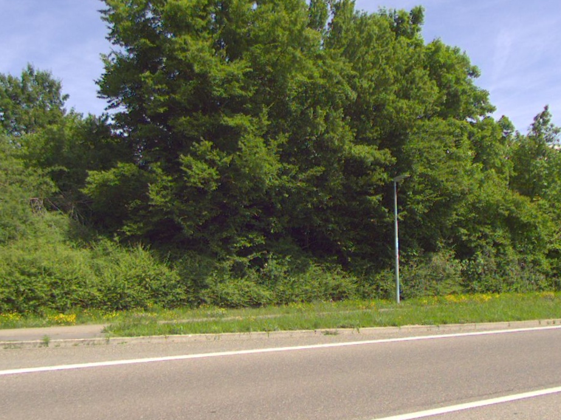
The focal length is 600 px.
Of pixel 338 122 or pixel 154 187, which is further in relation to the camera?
pixel 338 122

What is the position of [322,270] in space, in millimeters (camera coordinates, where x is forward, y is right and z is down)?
(20540, 1382, 2008)

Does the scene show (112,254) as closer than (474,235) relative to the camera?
Yes

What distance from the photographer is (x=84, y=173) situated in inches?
766

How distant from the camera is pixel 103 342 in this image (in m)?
9.53

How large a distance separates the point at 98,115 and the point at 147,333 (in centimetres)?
1383

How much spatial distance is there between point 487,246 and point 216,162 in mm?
13707

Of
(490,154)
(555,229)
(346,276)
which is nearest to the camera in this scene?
(346,276)

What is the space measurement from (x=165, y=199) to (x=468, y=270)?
46.2ft

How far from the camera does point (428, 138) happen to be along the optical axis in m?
22.9

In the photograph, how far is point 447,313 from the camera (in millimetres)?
13655

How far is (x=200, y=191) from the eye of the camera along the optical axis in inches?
704

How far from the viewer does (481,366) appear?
8.13 meters

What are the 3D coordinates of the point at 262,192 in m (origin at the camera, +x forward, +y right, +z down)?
(18.35, -0.59, -0.52)

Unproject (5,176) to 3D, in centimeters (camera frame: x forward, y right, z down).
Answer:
(1711, -819, -98)

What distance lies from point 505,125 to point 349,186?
12066 mm

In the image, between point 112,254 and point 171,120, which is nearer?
point 112,254

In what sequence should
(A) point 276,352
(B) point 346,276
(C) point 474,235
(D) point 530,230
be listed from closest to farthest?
(A) point 276,352 < (B) point 346,276 < (C) point 474,235 < (D) point 530,230

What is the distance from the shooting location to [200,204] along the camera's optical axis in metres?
17.3

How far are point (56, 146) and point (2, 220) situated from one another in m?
4.17

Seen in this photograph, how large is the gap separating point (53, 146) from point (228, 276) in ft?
24.9

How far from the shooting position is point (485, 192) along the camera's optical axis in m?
25.2

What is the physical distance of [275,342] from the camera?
991 cm
